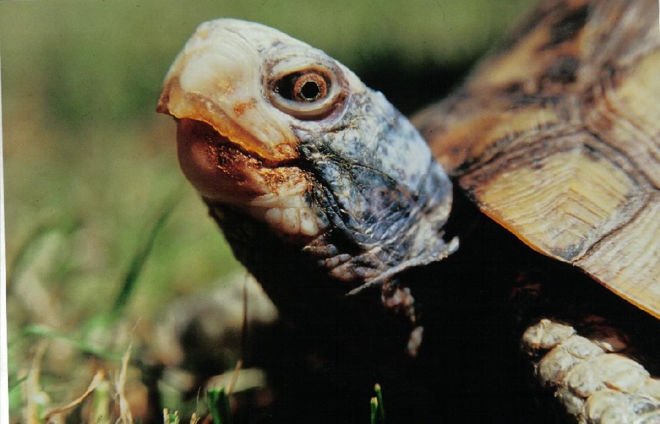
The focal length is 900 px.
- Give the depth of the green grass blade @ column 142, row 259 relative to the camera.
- 4.1 inches from the camera.
